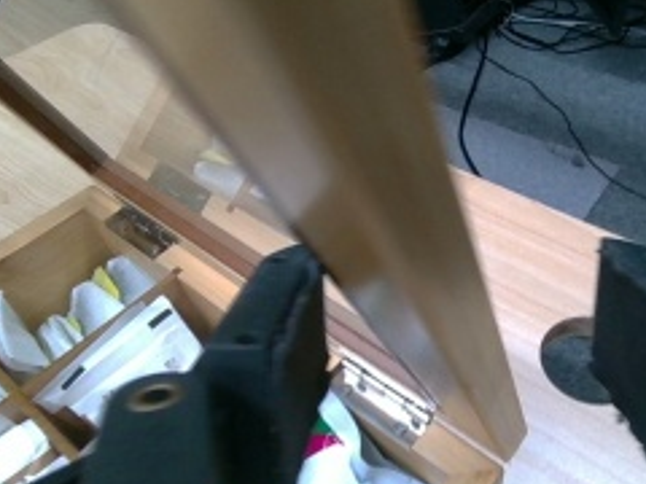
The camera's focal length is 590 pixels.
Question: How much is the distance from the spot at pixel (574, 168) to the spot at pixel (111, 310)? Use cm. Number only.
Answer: 125.6

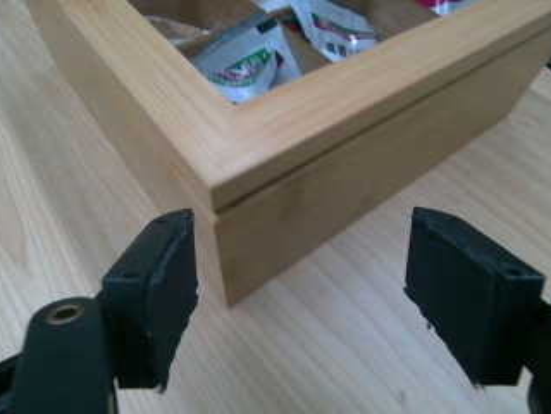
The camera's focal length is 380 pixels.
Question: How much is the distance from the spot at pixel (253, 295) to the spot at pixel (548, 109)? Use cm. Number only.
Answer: 24.5

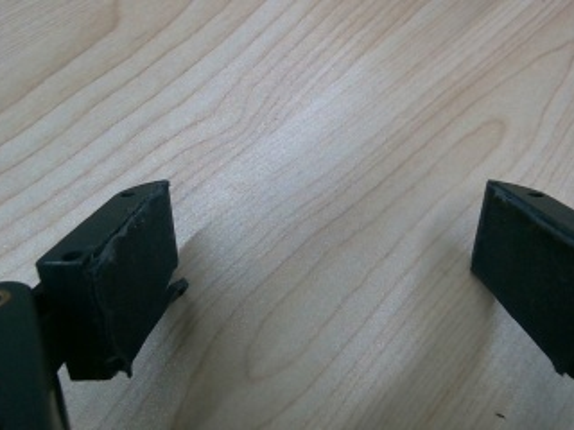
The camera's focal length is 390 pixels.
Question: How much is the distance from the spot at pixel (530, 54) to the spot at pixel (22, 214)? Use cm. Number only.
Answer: 16.7

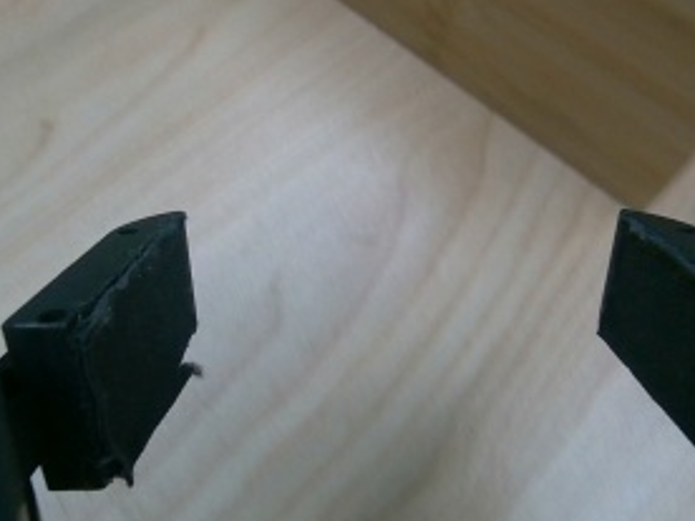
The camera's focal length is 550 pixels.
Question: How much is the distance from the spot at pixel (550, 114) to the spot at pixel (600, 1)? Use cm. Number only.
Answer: 4.0

